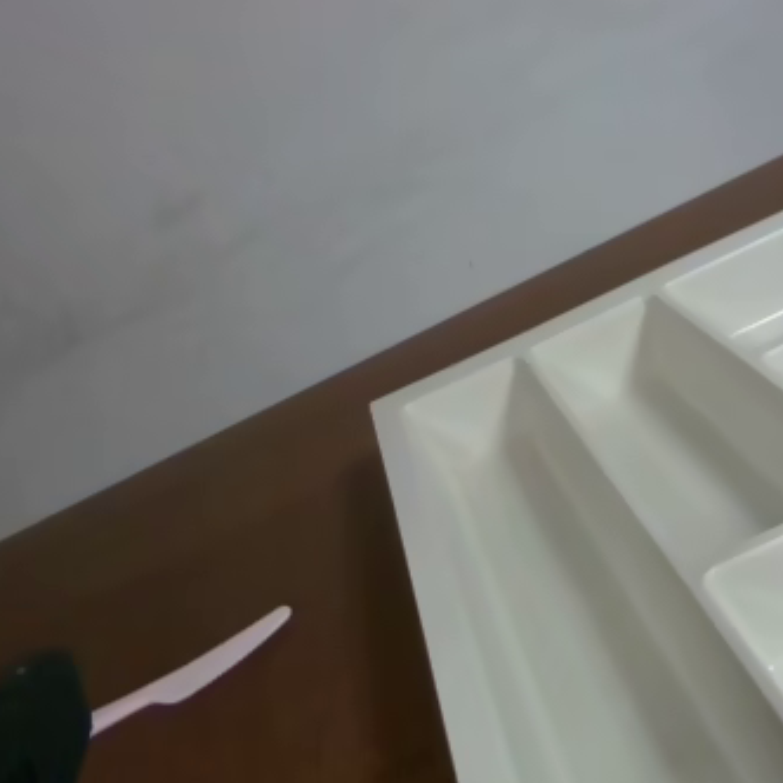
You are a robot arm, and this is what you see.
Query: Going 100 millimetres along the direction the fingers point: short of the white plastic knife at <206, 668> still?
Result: yes
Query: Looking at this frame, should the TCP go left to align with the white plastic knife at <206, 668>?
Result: yes
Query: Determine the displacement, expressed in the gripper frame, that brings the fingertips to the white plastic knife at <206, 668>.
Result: 126 millimetres to the left, 217 millimetres down, 222 millimetres forward
